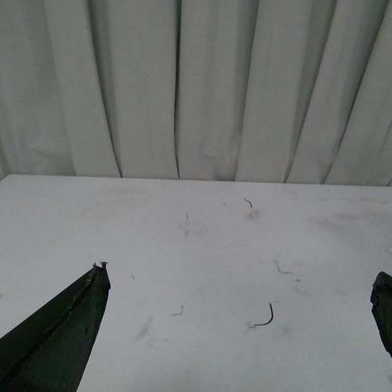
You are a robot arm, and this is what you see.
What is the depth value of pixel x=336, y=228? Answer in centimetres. 55.9 cm.
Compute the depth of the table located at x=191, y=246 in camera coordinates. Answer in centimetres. 50.7 cm.
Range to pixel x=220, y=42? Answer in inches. 20.4 in.
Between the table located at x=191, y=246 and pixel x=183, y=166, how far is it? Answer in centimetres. 21.4 cm.
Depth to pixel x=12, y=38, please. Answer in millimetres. 532 mm.
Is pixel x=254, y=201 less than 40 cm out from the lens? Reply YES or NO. NO.
